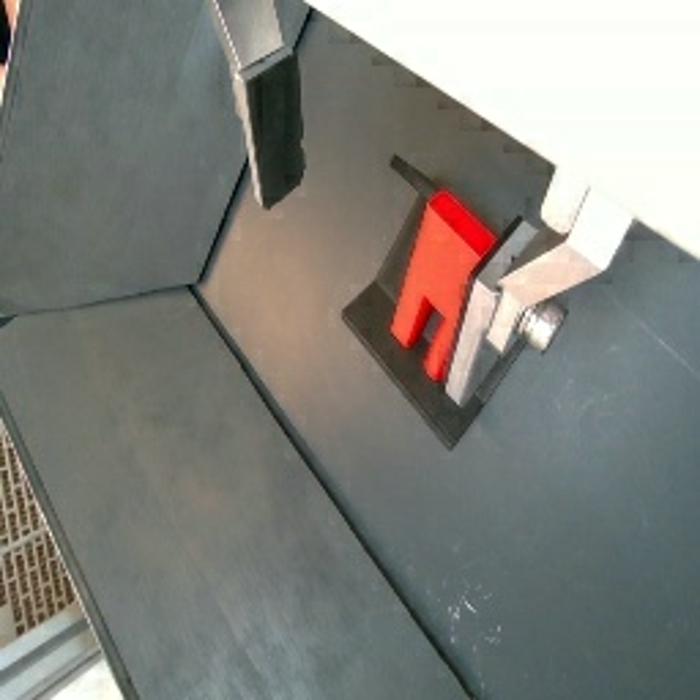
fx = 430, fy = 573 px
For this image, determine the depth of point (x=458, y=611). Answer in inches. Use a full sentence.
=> Along the camera's viewing axis, point (x=458, y=611) is 14.1 inches out.
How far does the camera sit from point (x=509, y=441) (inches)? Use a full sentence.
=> Measured from the camera, point (x=509, y=441) is 12.9 inches away.
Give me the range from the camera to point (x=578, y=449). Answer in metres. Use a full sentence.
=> Along the camera's viewing axis, point (x=578, y=449) is 0.304 metres out.
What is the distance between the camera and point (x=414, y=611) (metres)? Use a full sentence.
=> Point (x=414, y=611) sits 0.378 metres from the camera.
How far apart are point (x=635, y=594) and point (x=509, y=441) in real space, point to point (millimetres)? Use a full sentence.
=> The 3D distance between point (x=635, y=594) and point (x=509, y=441) comes to 111 millimetres.
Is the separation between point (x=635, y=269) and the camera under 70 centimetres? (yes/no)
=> yes
